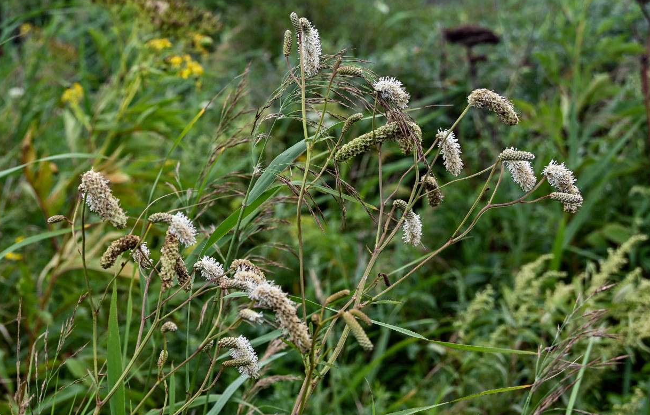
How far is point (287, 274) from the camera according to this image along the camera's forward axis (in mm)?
2755

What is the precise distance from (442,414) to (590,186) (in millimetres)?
1604

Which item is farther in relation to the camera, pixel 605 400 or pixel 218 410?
pixel 605 400

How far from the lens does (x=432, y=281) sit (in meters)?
2.38

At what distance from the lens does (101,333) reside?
1.98m

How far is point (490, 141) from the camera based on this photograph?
3318mm

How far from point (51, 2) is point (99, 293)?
390 cm

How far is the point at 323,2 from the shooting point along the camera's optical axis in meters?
5.43

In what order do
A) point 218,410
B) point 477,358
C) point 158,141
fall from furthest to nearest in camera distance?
point 158,141
point 477,358
point 218,410

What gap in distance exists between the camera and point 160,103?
2.20 meters

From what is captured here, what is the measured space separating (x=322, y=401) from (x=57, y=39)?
13.6ft

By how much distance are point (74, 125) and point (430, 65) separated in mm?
2762

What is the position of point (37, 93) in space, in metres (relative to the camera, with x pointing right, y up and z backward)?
(-1.83, 0.73, -3.46)

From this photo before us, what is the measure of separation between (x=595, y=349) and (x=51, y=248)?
2.45 m

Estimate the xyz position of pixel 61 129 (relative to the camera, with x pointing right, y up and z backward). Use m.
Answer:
(-1.75, 0.52, -3.61)

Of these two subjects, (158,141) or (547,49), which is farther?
(547,49)

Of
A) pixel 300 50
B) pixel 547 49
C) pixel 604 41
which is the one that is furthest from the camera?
pixel 547 49

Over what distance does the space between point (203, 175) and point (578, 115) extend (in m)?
2.68

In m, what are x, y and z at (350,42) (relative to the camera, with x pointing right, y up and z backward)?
(0.25, 1.60, -5.29)

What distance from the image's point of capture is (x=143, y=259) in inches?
37.0

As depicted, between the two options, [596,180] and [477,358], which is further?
[596,180]

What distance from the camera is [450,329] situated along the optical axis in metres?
2.21

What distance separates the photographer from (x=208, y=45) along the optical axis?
335 cm
